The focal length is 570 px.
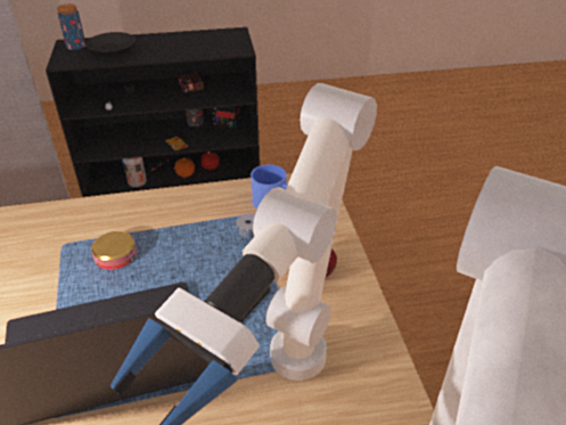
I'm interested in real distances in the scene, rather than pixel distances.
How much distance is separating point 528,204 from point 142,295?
2.567ft

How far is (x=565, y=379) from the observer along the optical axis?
40.3cm

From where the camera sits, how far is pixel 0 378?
783 millimetres

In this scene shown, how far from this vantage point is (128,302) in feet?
3.474

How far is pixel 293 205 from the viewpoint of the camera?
0.679 metres

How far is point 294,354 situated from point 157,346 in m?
0.340

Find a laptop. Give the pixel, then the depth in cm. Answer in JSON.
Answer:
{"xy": [72, 360], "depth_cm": 80.2}

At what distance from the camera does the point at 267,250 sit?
0.656m

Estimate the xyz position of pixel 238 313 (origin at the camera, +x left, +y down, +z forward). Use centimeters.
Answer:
(4.9, 11.3, 63.2)

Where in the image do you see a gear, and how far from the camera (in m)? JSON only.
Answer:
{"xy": [245, 226], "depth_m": 1.207}

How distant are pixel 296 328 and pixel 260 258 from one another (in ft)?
0.821

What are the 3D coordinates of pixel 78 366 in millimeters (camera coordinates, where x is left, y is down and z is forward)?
(293, 220, 815)

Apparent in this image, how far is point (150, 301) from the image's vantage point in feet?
3.480

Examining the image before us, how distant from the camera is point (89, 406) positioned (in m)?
0.896

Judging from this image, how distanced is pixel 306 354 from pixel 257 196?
0.436m

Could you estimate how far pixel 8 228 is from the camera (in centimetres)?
124.2

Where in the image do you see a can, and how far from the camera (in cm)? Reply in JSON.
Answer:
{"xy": [114, 250], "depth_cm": 113.5}
